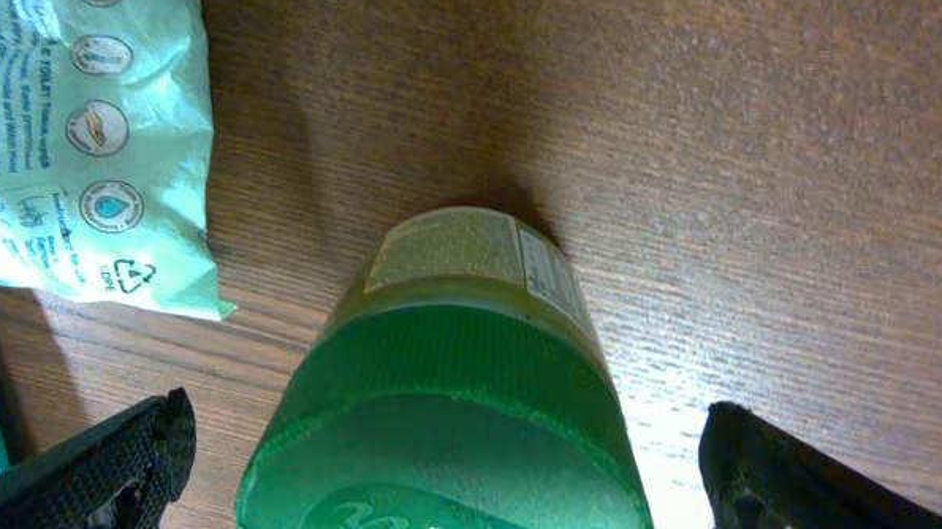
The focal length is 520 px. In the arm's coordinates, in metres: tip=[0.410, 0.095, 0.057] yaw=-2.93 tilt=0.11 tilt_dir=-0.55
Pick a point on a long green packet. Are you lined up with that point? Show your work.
Long green packet: at (75, 117)
Where the gripper would land: (432, 430)
Offset right in the picture ~ -0.082 m
Offset up in the picture ~ 0.052 m
Picture right, in the arm's axes = (cos(yaw), sin(yaw)) = (cos(-2.93), sin(-2.93)) = (-0.978, -0.210)
Picture up, in the arm's axes = (-sin(yaw), cos(yaw)) = (0.210, -0.978)
Move = offset right * picture right + offset up * picture up = -0.082 * (-0.978, -0.210) + 0.052 * (0.210, -0.978) = (0.091, -0.034) m
Target = tip + move = (0.410, 0.095) + (0.091, -0.034) = (0.501, 0.061) m
Length of the move = sqrt(0.091**2 + (-0.034)**2) = 0.097 m
Lined up (within 0.02 m)? 0.097 >= 0.02, so no
